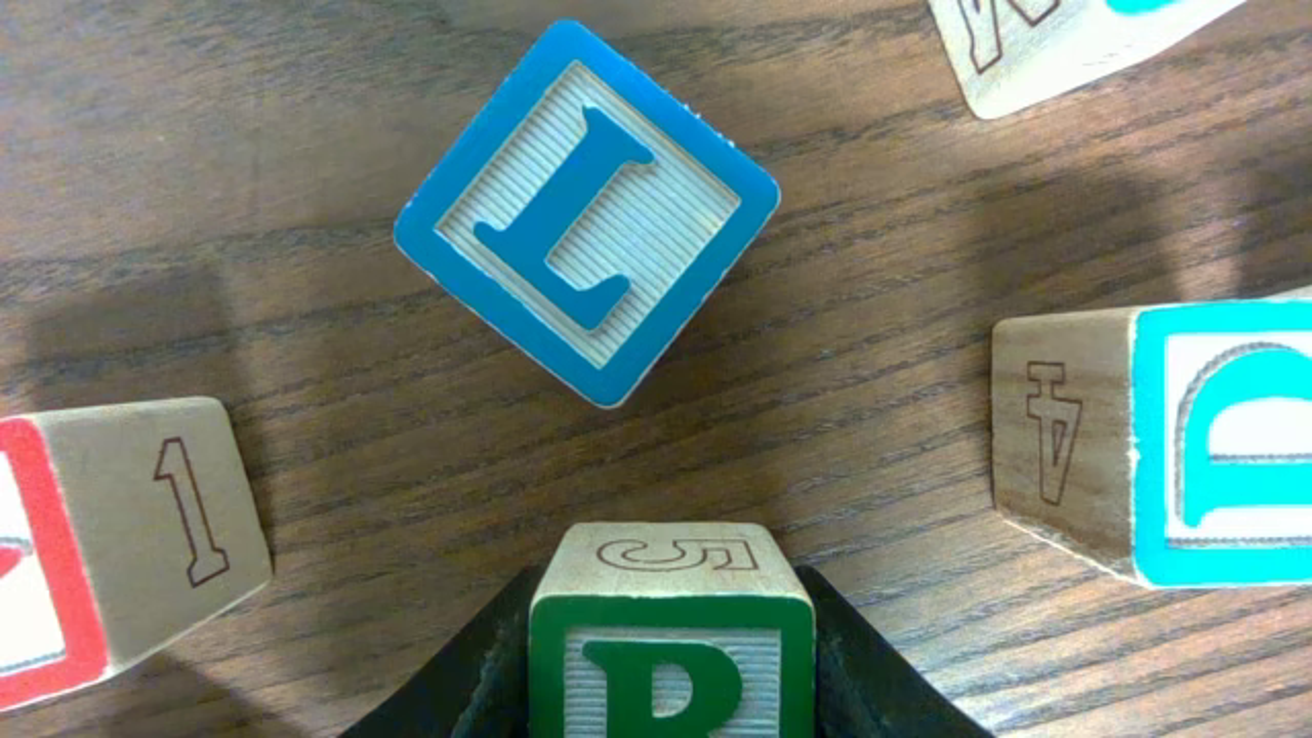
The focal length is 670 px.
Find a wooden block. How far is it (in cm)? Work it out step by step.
Position in the image: (134, 552)
Edges: (111, 405), (138, 660)
Apparent size = sqrt((138 - 111)**2 + (660 - 405)**2) = 256 px
True size ~ 2.9 cm
Distance = focal length * true size / apparent size = 670 * 2.9 / 256 = 7.6 cm
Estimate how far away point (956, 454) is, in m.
0.100
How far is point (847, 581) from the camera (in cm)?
10.0
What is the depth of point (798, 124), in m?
0.099
